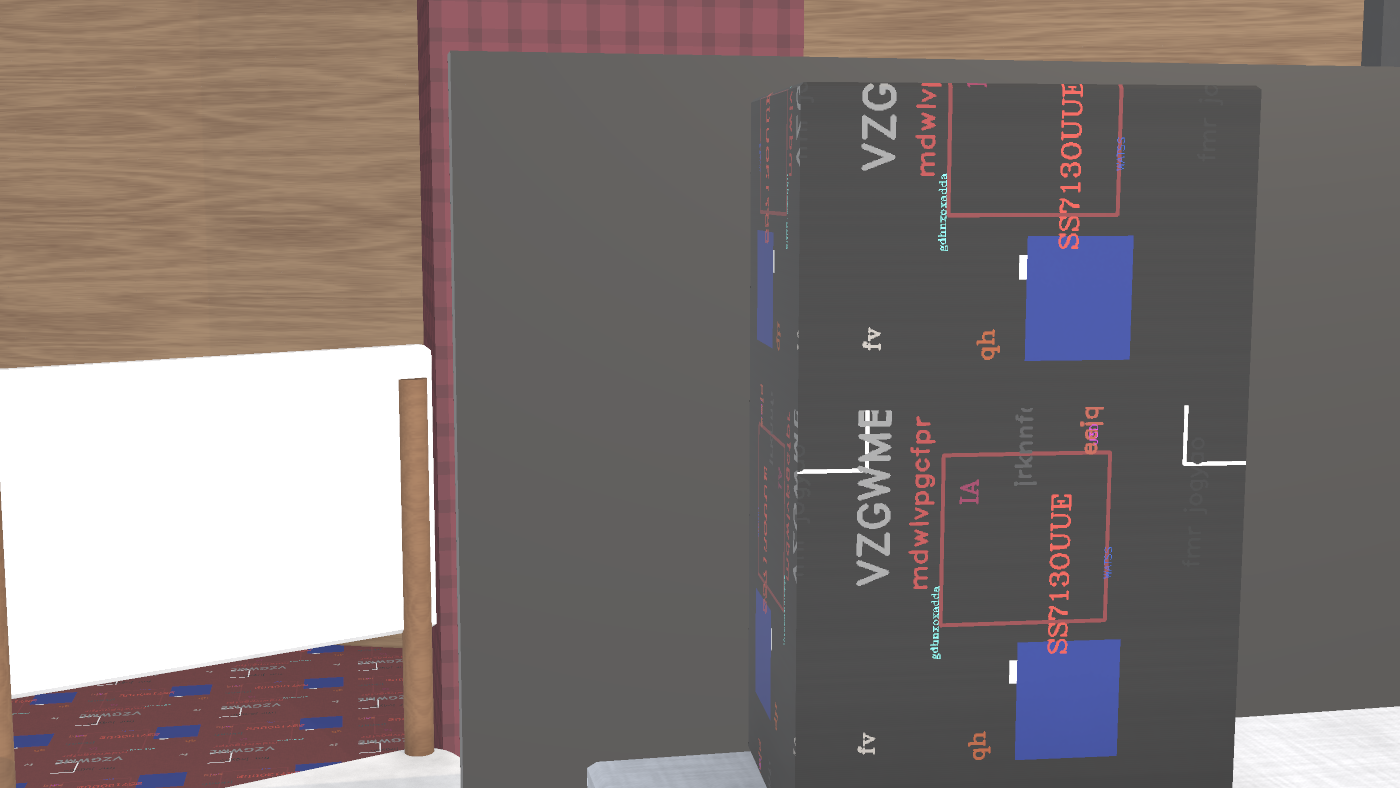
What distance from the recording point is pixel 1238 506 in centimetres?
33.7

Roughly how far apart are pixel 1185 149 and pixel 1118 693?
0.110m

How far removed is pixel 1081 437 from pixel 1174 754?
0.229 ft

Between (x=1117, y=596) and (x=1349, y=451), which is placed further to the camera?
(x=1349, y=451)

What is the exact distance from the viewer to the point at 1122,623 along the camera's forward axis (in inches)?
13.27

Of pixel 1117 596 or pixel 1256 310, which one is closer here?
pixel 1117 596

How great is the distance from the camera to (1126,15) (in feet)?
10.550

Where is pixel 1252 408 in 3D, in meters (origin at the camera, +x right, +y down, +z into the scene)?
(0.261, 0.007, 0.784)

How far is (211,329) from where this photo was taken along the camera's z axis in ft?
11.816

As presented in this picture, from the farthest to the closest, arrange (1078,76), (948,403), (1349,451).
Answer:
1. (1349,451)
2. (1078,76)
3. (948,403)

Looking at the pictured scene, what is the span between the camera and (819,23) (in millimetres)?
3312

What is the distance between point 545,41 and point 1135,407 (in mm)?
2186

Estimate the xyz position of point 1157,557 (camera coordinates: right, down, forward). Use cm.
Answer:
(9.3, 3.3, 33.6)

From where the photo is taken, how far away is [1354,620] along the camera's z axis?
2.653ft

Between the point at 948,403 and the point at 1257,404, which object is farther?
the point at 1257,404

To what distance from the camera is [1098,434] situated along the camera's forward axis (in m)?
0.331

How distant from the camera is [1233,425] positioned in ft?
1.098

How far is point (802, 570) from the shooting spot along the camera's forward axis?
32.8cm

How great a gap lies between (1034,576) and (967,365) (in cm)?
4.5

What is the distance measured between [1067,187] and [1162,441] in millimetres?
55

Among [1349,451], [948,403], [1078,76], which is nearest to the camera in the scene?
[948,403]

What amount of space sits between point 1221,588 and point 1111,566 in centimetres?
2.4

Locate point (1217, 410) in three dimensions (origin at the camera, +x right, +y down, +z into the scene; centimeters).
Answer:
(10.4, 0.3, 33.4)
